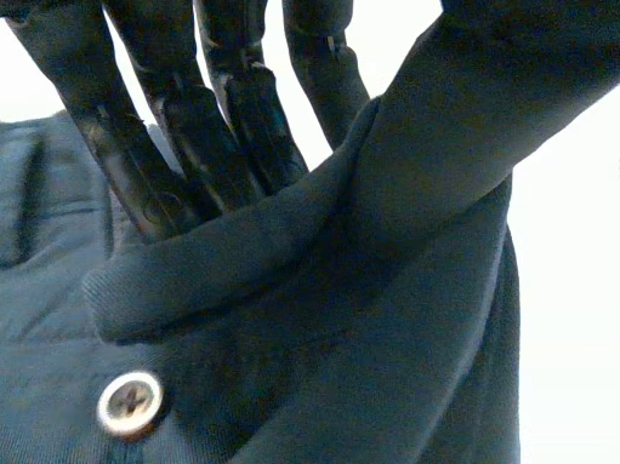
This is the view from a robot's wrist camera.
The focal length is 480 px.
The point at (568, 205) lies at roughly 78 centimetres from the camera.
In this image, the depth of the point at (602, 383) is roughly 46 centimetres.
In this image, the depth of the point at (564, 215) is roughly 79 centimetres.
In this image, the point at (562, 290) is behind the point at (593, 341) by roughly 12 centimetres.
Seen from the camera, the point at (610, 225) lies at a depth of 70 centimetres.
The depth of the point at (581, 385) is 47 centimetres.
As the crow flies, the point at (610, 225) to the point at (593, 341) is 25 centimetres.
